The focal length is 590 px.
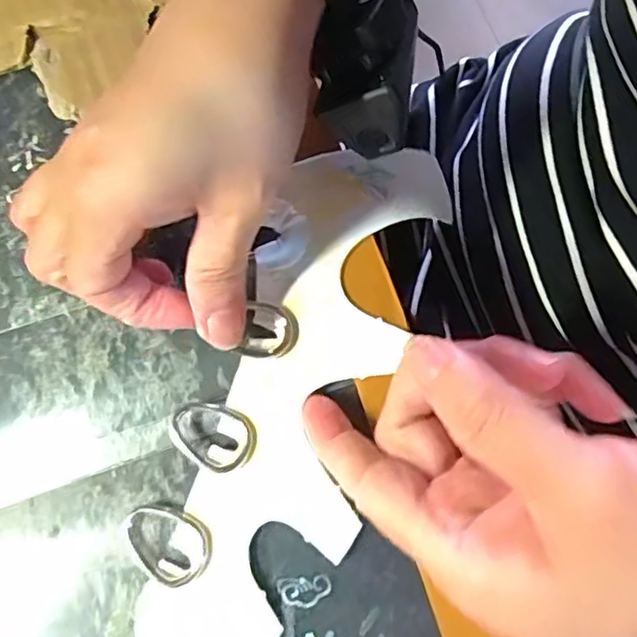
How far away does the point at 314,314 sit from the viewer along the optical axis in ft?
0.762

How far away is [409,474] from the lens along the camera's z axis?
18.7cm

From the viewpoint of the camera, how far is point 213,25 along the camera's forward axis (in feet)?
0.539

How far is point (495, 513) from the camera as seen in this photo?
0.526 feet

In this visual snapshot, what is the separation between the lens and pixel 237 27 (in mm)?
164

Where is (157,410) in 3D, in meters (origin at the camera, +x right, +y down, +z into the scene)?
(-0.056, 0.029, 0.229)

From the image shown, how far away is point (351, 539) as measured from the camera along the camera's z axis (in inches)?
8.41

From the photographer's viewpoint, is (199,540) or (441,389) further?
(199,540)

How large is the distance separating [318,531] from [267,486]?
0.022 m

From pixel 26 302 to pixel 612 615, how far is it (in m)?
0.215

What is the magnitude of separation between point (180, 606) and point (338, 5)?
19.7cm

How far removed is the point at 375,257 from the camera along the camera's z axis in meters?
0.237

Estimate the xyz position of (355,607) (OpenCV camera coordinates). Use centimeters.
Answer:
(1.4, 8.7, 21.4)

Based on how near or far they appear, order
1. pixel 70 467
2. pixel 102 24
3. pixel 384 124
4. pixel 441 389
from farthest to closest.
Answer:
pixel 102 24 → pixel 70 467 → pixel 384 124 → pixel 441 389

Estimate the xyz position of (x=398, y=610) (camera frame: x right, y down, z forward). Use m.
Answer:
(0.027, 0.088, 0.212)

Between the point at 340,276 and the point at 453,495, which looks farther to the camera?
the point at 340,276

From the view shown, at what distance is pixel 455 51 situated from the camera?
4.148ft

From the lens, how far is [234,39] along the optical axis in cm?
16.4

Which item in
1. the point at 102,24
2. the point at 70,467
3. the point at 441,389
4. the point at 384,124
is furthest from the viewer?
the point at 102,24

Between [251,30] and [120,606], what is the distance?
183 millimetres

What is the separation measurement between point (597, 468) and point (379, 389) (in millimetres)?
93

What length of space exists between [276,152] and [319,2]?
0.170ft
